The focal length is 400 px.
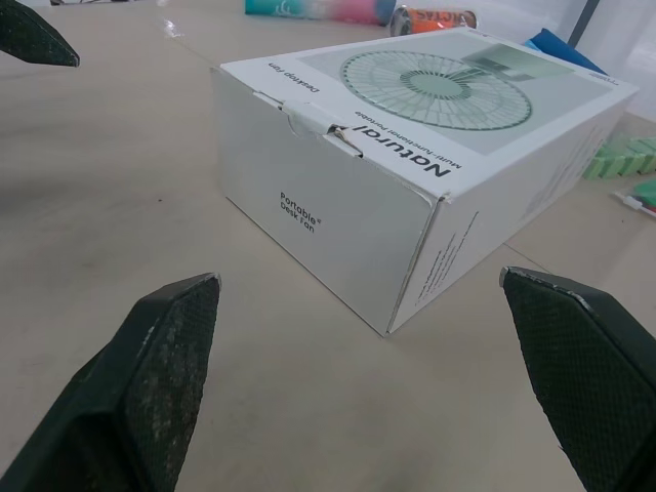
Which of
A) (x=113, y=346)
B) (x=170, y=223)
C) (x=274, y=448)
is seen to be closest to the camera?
(x=113, y=346)

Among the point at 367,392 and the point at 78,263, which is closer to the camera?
the point at 367,392

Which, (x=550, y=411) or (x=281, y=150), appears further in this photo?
(x=281, y=150)

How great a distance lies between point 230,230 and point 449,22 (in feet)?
1.616

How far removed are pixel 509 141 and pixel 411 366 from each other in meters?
0.117

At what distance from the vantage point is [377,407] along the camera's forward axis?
0.171 m

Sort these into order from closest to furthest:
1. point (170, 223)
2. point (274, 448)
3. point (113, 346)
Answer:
point (113, 346) < point (274, 448) < point (170, 223)

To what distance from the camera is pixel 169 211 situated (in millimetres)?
254

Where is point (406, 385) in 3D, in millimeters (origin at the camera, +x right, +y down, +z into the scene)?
(35, 62, 180)

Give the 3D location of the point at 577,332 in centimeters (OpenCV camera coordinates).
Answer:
(4.5, 1.5, 7.1)

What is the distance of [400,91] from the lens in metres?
0.218

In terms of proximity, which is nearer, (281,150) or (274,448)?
(274,448)

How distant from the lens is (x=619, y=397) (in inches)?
2.40

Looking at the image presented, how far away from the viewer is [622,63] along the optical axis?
56.6 centimetres

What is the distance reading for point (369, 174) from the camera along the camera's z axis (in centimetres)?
16.4

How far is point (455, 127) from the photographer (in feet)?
0.635

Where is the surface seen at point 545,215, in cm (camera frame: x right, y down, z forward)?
(16.1, -2.3, 29.4)

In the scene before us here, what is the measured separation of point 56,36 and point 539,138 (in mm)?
267

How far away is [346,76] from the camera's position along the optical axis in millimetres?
225

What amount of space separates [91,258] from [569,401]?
8.88 inches

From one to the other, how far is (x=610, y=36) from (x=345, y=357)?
648 mm

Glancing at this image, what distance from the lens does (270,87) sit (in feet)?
0.670

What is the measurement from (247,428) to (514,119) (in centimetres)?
20.0
